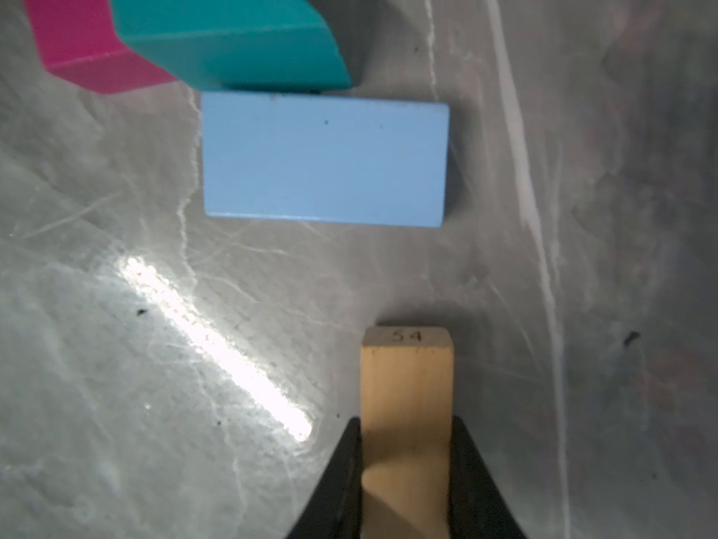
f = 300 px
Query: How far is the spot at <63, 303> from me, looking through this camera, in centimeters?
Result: 10.4 cm
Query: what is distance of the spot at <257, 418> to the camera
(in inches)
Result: 4.1 in
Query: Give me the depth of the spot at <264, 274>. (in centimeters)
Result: 9.8 cm
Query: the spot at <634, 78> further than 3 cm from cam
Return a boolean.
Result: true
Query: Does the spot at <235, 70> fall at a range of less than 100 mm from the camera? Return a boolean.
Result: true
